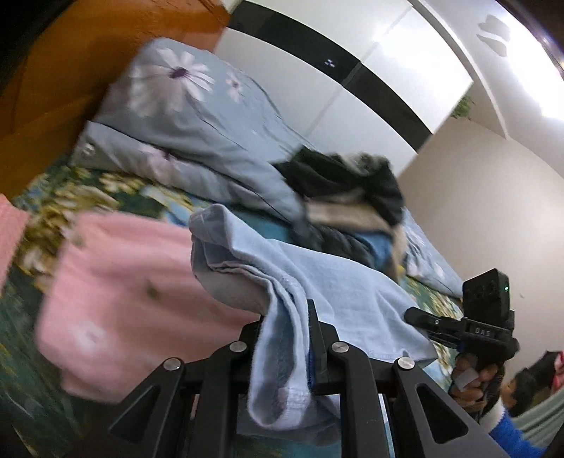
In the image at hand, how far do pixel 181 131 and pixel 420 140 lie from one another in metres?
2.144

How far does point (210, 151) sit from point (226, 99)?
0.244 metres

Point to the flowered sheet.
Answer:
[63, 197]

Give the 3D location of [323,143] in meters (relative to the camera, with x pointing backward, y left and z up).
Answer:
(-1.655, -0.321, 0.873)

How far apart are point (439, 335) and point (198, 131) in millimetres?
503

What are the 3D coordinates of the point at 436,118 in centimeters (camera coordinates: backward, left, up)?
(-144.5, -147.0, 125.1)

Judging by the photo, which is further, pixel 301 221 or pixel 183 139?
pixel 301 221

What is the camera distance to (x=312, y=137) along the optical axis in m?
1.610

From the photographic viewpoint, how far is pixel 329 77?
1.260 m

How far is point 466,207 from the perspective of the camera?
6.656 feet

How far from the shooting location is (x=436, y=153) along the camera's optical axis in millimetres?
2642

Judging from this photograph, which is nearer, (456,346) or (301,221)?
(456,346)

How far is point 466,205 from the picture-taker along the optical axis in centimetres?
203.6

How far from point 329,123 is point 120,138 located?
163.0 cm

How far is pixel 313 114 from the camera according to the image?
1476mm

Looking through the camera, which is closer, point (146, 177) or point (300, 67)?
point (146, 177)

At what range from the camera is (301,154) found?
1.695 ft

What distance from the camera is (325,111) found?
1462 mm
